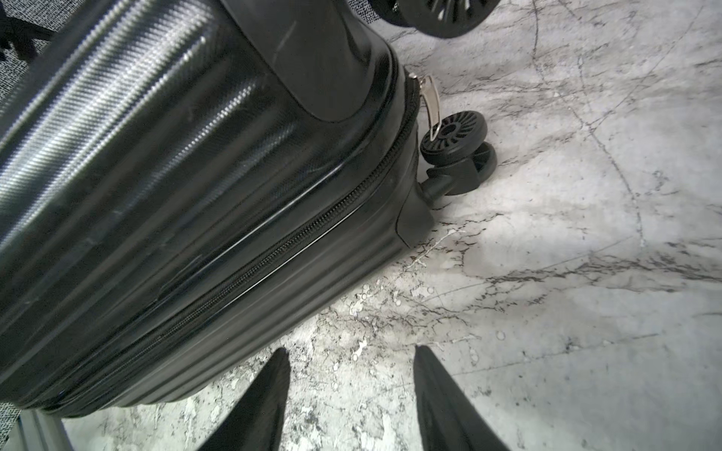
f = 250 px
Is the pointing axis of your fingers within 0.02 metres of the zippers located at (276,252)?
No.

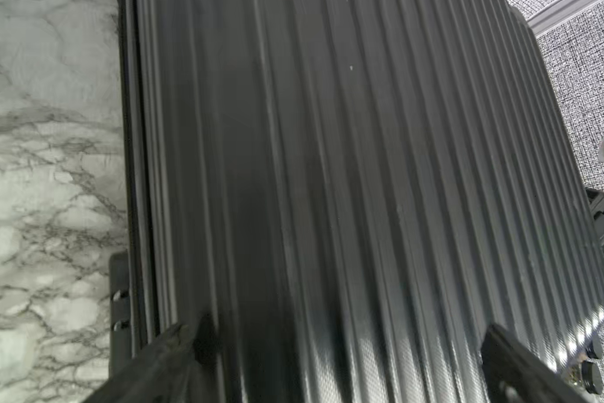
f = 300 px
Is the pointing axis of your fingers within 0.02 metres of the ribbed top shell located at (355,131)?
No.

